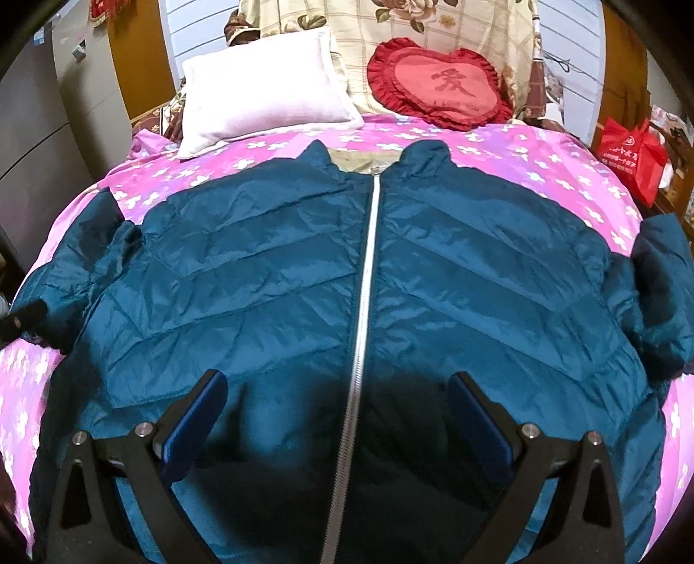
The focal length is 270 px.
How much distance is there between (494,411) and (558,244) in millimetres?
215

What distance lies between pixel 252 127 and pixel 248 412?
21.98 inches

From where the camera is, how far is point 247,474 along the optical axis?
0.336 feet

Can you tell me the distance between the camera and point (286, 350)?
0.151 metres

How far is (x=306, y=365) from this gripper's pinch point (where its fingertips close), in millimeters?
23

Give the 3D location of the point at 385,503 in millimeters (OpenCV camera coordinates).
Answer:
(23, 94, 92)

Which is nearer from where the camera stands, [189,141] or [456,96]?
[189,141]

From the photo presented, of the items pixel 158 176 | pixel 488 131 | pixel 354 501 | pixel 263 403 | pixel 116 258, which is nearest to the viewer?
pixel 354 501

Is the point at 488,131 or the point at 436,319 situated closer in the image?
the point at 436,319

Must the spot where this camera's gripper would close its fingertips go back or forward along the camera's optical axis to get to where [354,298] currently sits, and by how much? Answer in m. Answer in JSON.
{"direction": "forward", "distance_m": 0.047}

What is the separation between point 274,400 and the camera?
129 millimetres

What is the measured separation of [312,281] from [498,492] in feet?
0.562

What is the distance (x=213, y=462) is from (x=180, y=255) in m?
0.176

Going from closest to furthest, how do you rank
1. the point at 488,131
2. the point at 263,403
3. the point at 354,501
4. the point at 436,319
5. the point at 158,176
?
the point at 354,501, the point at 263,403, the point at 436,319, the point at 158,176, the point at 488,131

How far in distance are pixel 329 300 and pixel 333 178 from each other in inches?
5.81

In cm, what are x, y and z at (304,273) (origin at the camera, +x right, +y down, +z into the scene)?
(-2.2, -1.7, 18.7)

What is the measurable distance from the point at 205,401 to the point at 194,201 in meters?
0.240

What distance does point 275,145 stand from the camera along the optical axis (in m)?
0.423

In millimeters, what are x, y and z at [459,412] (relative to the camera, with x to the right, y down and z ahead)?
(51, 47, 93)

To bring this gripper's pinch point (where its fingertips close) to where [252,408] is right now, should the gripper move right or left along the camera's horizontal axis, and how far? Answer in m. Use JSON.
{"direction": "left", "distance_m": 0.044}

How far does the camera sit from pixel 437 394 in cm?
12.4

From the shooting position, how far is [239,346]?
153mm

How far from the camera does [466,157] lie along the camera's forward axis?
1.159 ft

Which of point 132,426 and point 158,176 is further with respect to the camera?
point 158,176

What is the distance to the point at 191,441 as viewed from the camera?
0.238 feet

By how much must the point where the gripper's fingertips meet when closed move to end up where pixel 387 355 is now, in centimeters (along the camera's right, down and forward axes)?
(2.9, -0.3, 1.7)

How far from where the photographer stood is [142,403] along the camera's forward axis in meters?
0.126
